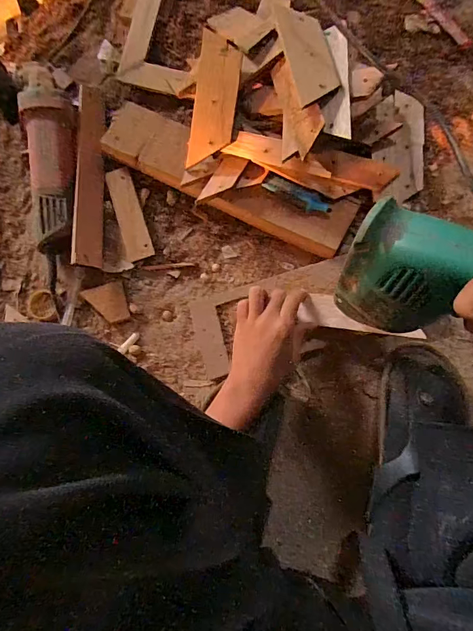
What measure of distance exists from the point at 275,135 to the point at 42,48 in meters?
0.413

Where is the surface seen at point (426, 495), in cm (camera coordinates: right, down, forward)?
(17.2, 16.3, 36.4)

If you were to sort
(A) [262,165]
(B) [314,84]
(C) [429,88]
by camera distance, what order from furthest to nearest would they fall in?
(C) [429,88]
(A) [262,165]
(B) [314,84]

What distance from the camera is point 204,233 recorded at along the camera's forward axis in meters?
0.547

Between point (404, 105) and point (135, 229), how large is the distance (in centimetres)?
40.0

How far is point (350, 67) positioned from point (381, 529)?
0.508 m

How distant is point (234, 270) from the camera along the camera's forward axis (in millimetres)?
537

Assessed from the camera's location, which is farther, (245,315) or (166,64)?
(166,64)

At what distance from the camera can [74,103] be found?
56.7 centimetres

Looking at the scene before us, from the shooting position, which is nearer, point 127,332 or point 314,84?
point 314,84

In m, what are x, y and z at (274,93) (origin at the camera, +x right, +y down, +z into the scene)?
(0.046, -0.265, 0.479)

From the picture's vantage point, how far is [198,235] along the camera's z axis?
548 millimetres

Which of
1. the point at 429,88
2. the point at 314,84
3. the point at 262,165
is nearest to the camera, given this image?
the point at 314,84

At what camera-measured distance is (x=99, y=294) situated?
529mm

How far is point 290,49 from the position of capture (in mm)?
455

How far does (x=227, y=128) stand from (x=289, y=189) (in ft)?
0.339

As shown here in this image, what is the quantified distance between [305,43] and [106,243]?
0.338 m

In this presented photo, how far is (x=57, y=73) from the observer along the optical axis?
58.7 cm

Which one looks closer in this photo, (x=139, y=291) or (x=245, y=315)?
(x=245, y=315)

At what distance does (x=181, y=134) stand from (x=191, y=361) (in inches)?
11.84

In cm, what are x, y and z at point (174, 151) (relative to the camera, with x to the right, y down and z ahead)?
(-8.1, -21.5, 52.8)

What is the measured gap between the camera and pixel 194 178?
19.98 inches

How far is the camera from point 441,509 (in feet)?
1.122
